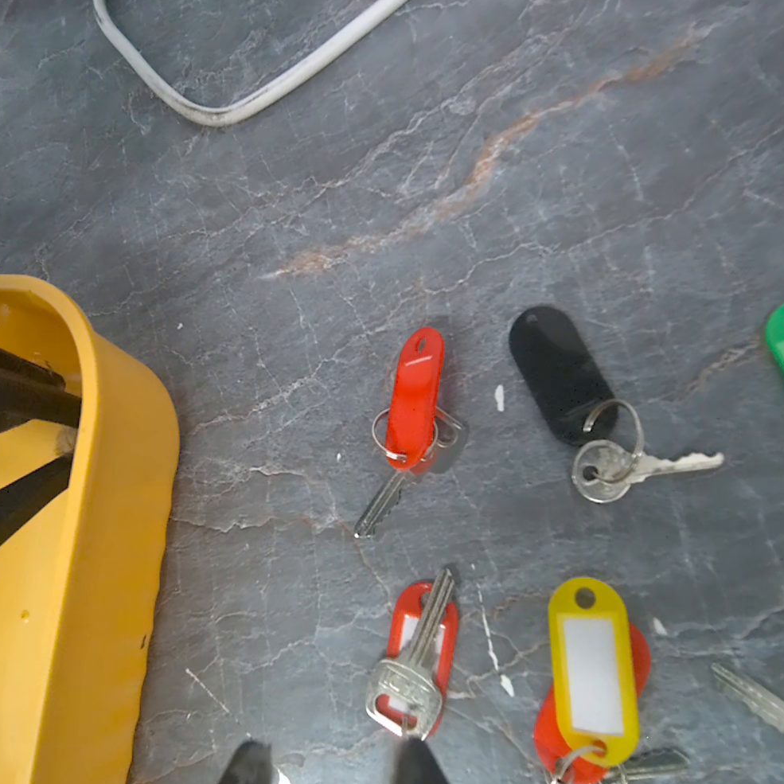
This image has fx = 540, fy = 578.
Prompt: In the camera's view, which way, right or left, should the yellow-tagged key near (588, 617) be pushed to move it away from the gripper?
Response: Right

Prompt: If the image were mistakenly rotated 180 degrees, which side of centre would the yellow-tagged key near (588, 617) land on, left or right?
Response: Left

